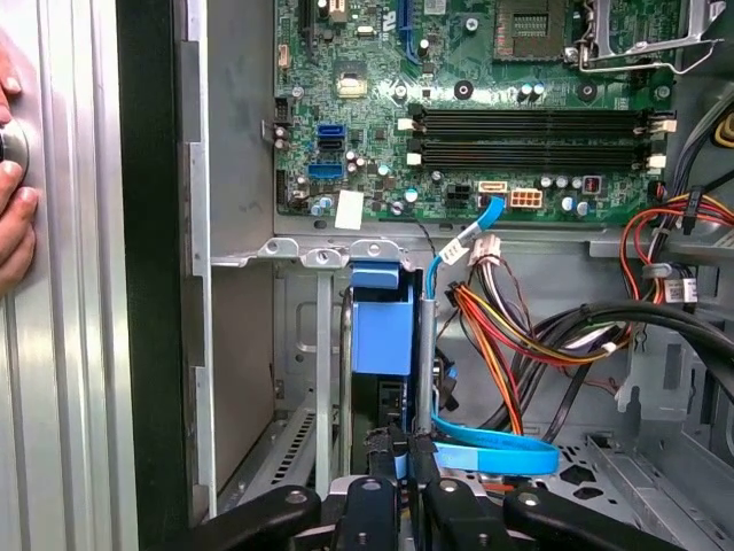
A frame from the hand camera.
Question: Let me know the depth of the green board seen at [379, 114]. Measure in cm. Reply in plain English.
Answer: The green board seen at [379, 114] lies at roughly 29.3 centimetres from the camera.

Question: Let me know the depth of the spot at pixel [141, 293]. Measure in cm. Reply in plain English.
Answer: The spot at pixel [141, 293] lies at roughly 15.3 centimetres from the camera.

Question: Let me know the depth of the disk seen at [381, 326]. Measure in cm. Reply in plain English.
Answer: The disk seen at [381, 326] lies at roughly 16.4 centimetres from the camera.

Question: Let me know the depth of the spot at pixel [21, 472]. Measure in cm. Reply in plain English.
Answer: The spot at pixel [21, 472] lies at roughly 36.7 centimetres from the camera.

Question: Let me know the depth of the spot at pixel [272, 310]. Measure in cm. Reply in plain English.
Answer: The spot at pixel [272, 310] lies at roughly 32.3 centimetres from the camera.

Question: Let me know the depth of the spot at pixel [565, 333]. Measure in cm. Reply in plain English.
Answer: The spot at pixel [565, 333] lies at roughly 26.0 centimetres from the camera.

